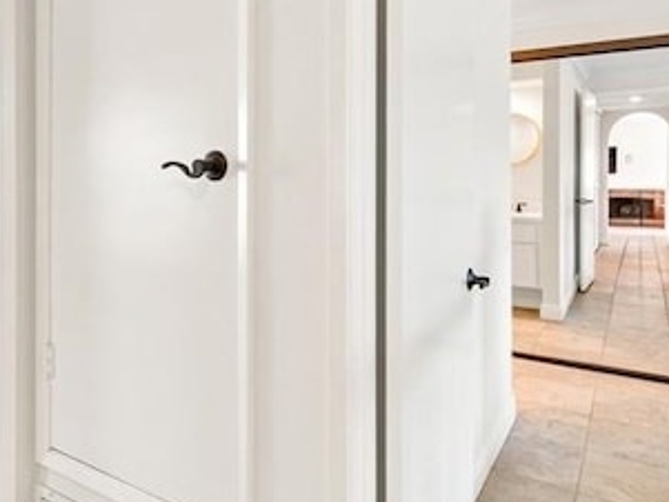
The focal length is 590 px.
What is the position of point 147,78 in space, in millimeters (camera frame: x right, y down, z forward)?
(-444, -409, 1292)

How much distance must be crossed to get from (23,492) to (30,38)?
128cm

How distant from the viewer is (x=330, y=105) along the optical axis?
1117 millimetres

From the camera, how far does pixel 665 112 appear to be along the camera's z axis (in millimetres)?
6406

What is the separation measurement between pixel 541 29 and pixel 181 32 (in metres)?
3.10

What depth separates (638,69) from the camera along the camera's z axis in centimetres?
532

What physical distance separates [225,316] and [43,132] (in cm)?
77

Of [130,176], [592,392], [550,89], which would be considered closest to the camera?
[130,176]

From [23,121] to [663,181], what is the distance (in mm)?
8023

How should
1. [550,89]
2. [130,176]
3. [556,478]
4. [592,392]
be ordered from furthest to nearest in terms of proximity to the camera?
[550,89] → [592,392] → [556,478] → [130,176]

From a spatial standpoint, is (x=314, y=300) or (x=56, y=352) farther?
(x=56, y=352)

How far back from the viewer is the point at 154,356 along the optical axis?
1387 mm

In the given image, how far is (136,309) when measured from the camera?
4.59ft

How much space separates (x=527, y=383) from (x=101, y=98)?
305 cm

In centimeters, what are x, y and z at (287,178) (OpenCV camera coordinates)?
(-10, -15, 118)

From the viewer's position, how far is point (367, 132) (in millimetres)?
1140

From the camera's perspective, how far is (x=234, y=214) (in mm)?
1231

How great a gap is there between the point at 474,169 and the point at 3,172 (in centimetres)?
141

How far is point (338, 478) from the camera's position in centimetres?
122

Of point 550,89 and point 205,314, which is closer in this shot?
point 205,314

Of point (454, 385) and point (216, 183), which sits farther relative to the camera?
point (454, 385)

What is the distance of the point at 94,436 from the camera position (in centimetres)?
151

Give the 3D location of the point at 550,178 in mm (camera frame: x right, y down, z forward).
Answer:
(1587, -595, 4763)
